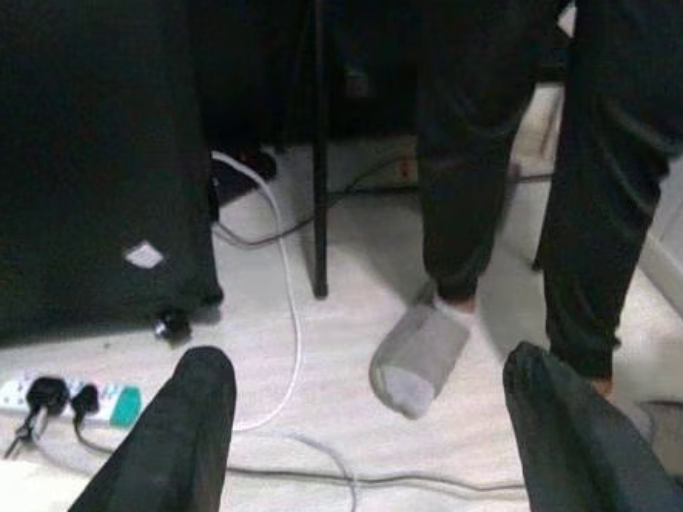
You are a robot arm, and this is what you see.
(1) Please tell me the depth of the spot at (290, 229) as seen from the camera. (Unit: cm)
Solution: around 112.3 cm
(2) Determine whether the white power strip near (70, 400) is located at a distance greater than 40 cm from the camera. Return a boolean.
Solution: true
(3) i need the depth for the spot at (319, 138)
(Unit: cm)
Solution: around 89.0 cm
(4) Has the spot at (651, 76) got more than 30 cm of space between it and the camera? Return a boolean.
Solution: true
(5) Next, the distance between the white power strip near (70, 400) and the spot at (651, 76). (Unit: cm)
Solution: around 76.7 cm
